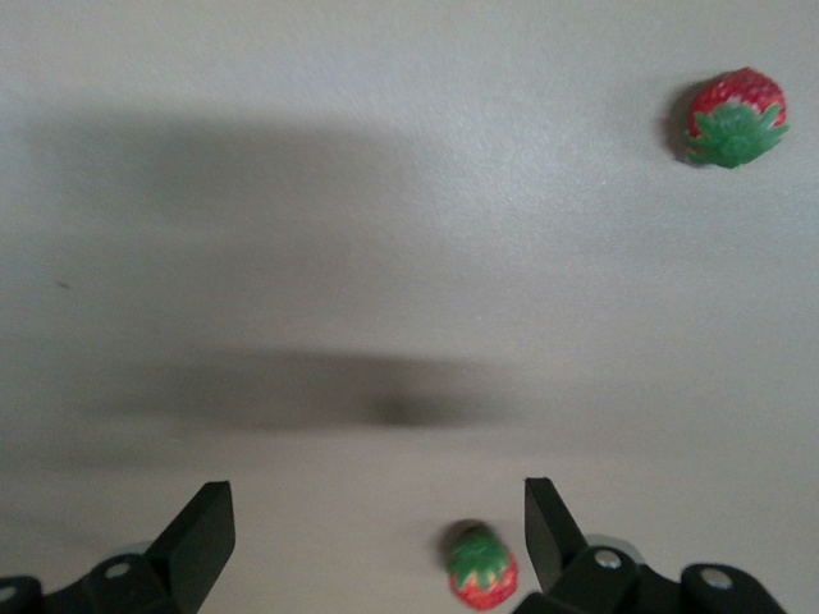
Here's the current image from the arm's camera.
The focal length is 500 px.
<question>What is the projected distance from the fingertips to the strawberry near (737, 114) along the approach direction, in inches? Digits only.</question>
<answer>1.0</answer>
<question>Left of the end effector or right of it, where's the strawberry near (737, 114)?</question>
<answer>right</answer>
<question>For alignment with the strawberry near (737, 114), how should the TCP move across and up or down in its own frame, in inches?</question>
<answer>5.0 right, 5.0 up</answer>
